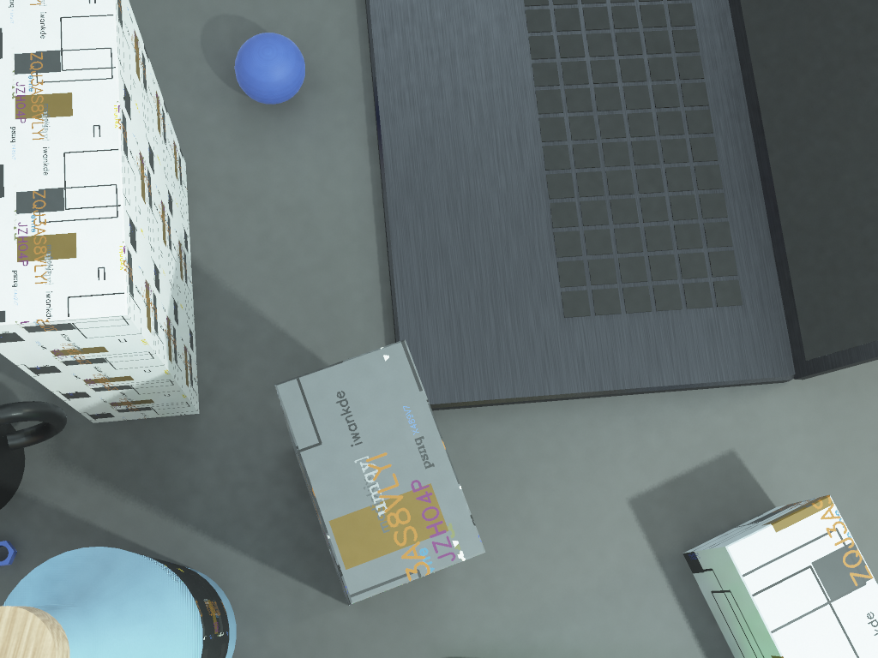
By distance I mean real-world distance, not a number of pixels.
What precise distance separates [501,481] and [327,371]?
205 millimetres

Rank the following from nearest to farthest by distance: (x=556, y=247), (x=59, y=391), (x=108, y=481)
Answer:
(x=59, y=391) < (x=108, y=481) < (x=556, y=247)

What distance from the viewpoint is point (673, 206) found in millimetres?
673

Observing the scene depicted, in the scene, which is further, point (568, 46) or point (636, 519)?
point (568, 46)

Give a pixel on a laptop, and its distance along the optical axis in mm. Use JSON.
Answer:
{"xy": [627, 193], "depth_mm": 672}

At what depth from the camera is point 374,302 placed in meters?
0.654

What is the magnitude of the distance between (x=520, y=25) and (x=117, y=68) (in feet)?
1.070

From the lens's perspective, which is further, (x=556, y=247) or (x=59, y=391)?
(x=556, y=247)

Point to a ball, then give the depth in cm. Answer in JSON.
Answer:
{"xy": [270, 68], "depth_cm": 64.2}

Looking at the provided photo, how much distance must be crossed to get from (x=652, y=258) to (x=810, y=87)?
0.456 ft

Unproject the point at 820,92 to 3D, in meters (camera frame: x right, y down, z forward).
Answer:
(0.228, -0.142, 0.648)

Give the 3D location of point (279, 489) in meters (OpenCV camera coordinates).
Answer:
(-0.091, 0.092, 0.621)

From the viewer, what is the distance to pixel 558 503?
2.078ft

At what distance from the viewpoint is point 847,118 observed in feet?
2.070

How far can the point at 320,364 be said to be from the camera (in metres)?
0.642

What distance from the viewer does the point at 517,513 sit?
24.79 inches

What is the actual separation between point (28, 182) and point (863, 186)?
1.472 ft

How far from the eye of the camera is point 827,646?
552 mm

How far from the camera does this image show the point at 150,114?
1.728ft
